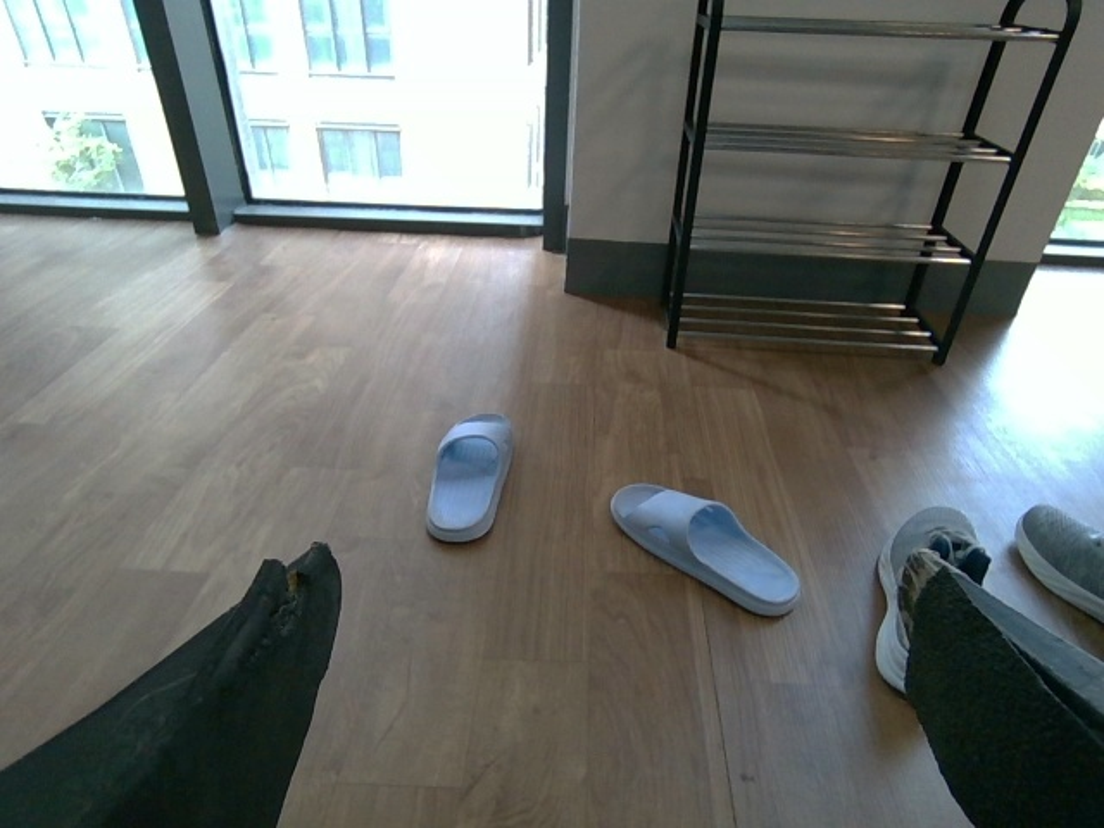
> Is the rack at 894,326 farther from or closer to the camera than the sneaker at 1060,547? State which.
farther
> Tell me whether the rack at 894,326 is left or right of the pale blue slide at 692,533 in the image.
right
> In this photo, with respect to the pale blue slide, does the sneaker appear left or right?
right
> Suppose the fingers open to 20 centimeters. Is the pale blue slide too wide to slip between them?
No.
